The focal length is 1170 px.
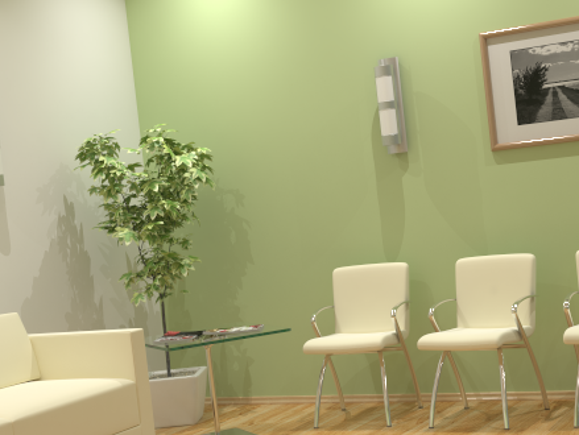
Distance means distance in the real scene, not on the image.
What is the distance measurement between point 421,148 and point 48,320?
2496 millimetres

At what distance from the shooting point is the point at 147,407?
6.18 metres

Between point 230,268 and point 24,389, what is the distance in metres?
2.16

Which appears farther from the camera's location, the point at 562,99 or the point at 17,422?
the point at 562,99

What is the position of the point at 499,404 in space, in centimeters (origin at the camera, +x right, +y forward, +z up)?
(123, 684, -110)

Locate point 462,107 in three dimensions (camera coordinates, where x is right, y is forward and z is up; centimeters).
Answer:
(103, 694, 65)

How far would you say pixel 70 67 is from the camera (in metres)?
7.52

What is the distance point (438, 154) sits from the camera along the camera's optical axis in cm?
703

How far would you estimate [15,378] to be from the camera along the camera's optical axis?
624 cm

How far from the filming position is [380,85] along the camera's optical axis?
7039 millimetres

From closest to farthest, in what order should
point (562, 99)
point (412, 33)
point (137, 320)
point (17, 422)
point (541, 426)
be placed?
1. point (17, 422)
2. point (541, 426)
3. point (562, 99)
4. point (412, 33)
5. point (137, 320)

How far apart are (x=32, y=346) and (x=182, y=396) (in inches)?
45.9

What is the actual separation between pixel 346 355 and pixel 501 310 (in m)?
1.23

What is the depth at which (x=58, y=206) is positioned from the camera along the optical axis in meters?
7.30

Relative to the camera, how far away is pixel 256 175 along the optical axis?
7.67 metres

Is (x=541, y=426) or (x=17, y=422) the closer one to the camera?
(x=17, y=422)

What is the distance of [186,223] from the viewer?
797 cm

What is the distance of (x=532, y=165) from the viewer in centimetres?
675

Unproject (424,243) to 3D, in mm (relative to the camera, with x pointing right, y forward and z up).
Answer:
(821, 7119, -157)

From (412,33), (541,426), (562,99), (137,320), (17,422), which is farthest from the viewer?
(137,320)

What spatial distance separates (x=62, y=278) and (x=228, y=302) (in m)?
1.16

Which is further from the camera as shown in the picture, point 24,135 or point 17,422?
point 24,135

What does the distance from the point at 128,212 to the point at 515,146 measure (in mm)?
2410
